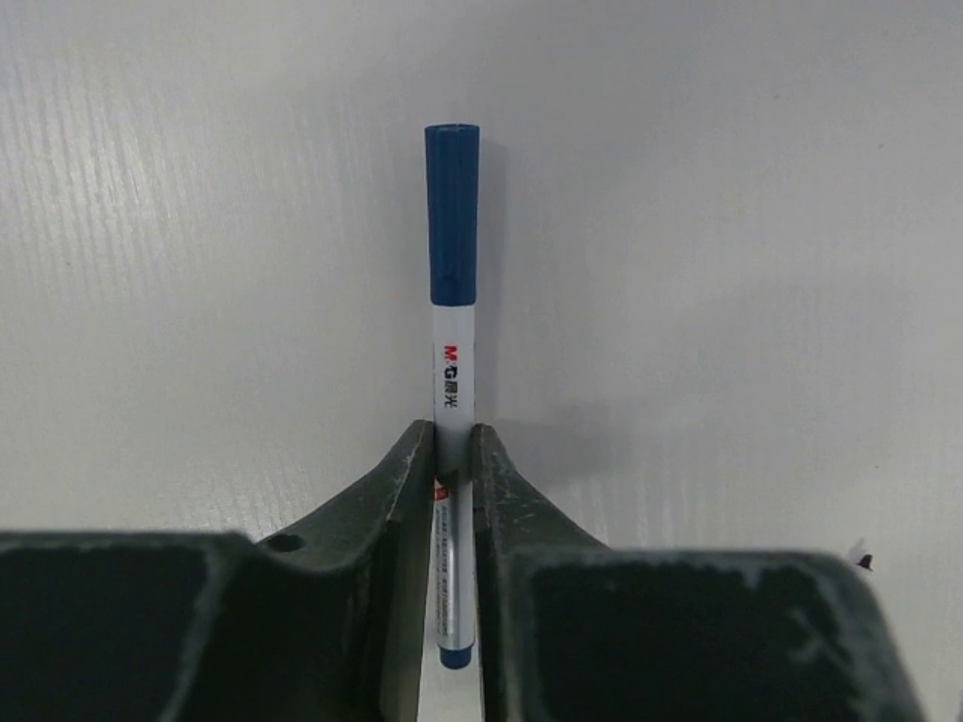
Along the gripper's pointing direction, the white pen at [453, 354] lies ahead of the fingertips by 0.009 m.
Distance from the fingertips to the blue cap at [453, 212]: 0.057 m.
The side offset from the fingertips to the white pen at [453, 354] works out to 0.007 m to the left.
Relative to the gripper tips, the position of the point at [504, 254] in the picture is higher.
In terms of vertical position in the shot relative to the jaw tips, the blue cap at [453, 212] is further up.
